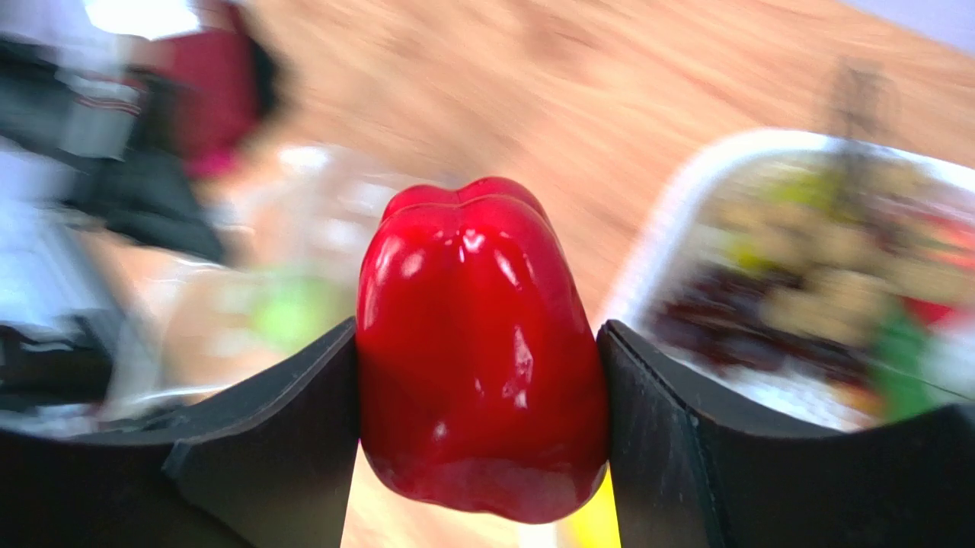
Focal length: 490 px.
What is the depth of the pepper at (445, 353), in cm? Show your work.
Real span ≈ 5.9 cm
Endpoints: (359, 358), (596, 346)
Span in the image = √((596 - 359)² + (358 - 346)²) = 237 px
Distance from the camera = focal length · real span / span in the image = 490 · 5.9 / 237 = 12.2 cm
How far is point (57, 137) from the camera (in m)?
0.279
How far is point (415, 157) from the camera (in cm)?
54.0
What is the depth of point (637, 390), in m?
0.108
